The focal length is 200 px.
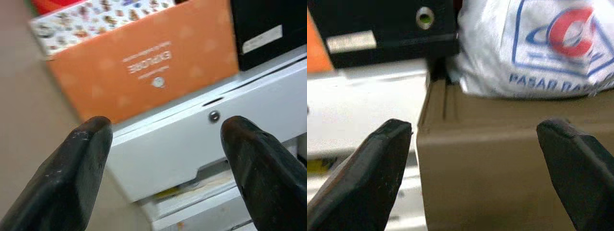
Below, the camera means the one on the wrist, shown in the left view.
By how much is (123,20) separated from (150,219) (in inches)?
17.43

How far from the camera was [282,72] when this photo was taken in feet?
1.185

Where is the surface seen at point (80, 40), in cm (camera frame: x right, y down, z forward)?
(-11.1, -11.0, 28.9)

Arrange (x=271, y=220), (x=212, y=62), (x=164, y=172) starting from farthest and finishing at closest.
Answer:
(x=164, y=172) > (x=212, y=62) > (x=271, y=220)

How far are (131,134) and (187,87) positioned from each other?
134 mm

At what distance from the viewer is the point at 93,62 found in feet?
0.985

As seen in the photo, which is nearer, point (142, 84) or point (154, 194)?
point (142, 84)

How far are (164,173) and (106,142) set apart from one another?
1.148 feet

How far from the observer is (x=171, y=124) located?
36.5cm

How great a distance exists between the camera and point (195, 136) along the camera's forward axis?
0.387 m

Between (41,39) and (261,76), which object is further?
(261,76)

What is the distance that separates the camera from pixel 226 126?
0.094 meters

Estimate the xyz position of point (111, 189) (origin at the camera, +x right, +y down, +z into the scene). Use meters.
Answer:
(-0.085, 0.143, 0.375)

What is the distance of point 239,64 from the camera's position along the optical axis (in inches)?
14.06

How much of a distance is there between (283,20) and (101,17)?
300 millimetres

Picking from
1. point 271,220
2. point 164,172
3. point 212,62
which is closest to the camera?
point 271,220

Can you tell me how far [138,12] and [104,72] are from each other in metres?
0.102

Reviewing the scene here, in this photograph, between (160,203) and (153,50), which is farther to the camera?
(160,203)

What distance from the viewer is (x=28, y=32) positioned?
28.4 centimetres

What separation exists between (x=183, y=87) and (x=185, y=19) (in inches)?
4.36

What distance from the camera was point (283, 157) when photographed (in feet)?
0.204

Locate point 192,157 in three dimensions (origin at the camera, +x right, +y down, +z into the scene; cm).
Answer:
(7.8, 8.9, 41.1)

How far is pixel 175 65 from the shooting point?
33.0cm
